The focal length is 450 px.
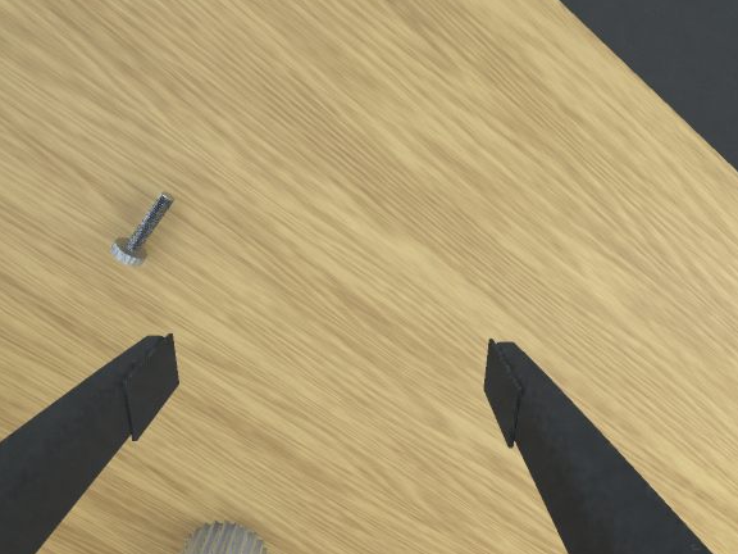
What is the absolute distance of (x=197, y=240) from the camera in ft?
0.665

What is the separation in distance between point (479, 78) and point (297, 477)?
0.215 metres

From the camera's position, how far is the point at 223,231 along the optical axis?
0.660 ft

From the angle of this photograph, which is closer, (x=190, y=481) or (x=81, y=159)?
(x=81, y=159)

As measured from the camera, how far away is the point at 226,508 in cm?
25.1

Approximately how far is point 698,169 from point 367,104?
0.142 m

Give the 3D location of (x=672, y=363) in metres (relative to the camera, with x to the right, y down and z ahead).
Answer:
(0.147, 0.042, 0.218)

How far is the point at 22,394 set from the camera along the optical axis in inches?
9.05

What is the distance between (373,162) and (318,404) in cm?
12.3

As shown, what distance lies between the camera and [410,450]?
0.776 ft

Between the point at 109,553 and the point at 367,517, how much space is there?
0.504 ft

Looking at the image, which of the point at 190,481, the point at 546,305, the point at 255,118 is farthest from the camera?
the point at 190,481

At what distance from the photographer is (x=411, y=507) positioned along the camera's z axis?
24.8 centimetres

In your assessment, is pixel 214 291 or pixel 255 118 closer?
pixel 255 118

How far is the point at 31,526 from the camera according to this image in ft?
0.240

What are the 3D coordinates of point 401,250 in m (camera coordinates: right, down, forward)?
(0.015, -0.012, 0.202)

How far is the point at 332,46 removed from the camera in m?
0.177
